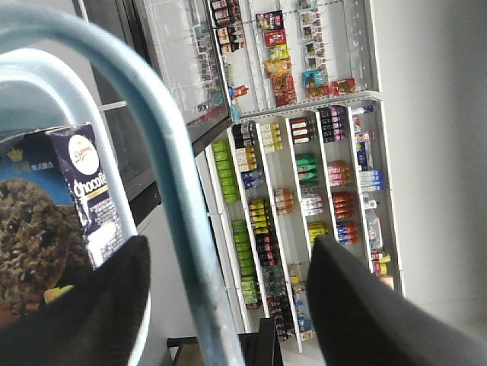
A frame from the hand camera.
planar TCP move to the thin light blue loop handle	Left by 7 cm; up by 7 cm.
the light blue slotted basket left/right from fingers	Left by 12 cm.
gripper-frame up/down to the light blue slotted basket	Up by 3 cm.
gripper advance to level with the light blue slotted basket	14 cm.
